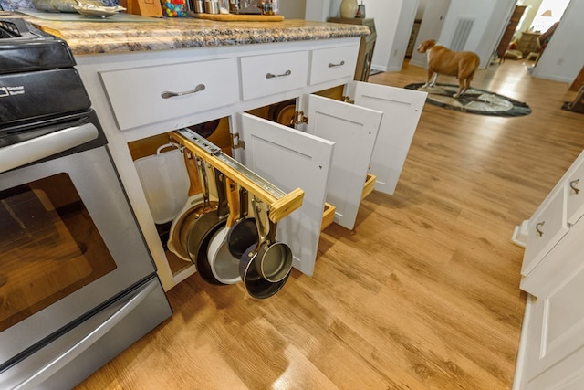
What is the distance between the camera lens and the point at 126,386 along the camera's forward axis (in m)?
0.83

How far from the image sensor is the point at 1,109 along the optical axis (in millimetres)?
412

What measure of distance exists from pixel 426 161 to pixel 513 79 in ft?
15.5

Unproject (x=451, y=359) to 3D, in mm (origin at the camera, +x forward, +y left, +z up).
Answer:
(949, -576, -594)

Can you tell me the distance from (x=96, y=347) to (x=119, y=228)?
43 cm

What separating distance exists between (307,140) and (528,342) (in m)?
1.07

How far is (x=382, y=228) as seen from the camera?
4.97 feet

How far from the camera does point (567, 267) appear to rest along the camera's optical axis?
2.89 ft

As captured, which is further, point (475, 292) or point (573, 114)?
point (573, 114)

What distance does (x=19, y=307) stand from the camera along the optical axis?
58 centimetres

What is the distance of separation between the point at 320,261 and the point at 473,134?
249cm

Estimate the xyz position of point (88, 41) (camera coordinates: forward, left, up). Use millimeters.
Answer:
(547, 425, 320)

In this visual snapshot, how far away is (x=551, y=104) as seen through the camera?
12.5 ft

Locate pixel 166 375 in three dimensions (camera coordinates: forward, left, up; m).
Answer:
(0.86, 0.41, -0.59)

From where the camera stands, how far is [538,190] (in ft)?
6.28

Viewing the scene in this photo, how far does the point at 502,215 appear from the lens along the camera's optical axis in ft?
5.43

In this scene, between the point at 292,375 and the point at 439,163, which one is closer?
the point at 292,375

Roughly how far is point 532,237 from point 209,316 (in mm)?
1491

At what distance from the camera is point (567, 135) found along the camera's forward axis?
112 inches

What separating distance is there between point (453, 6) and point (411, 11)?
1189 millimetres

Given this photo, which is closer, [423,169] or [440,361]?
[440,361]

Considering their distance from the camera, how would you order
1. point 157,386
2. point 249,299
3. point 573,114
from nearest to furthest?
point 157,386
point 249,299
point 573,114

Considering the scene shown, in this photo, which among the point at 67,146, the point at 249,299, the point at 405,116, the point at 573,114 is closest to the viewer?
the point at 67,146
